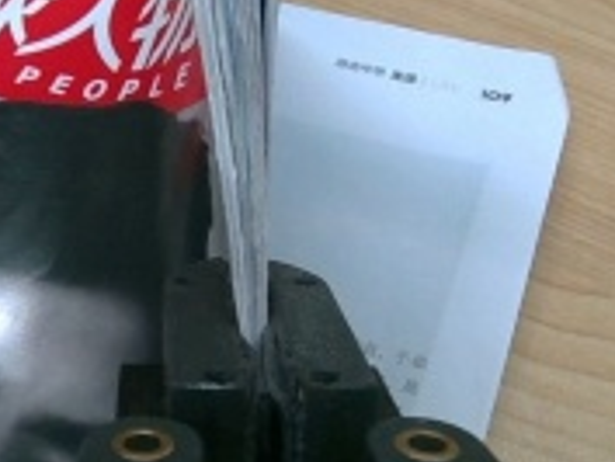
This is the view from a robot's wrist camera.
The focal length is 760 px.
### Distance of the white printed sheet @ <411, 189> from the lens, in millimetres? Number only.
180

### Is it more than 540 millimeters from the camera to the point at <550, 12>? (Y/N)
N

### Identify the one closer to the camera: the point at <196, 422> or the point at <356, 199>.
point at <196, 422>

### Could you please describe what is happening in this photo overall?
A black gripper is holding a thin stack of pages, seen edge-on, above a light wooden surface. On the left is a glossy cover with a red band and white lettering, above a dark area. On the right lies a pale page with some small printed text.

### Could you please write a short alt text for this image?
A black gripper pinches a thin stack of pages over a wooden surface.

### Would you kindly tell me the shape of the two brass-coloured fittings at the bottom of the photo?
Round, like small rings

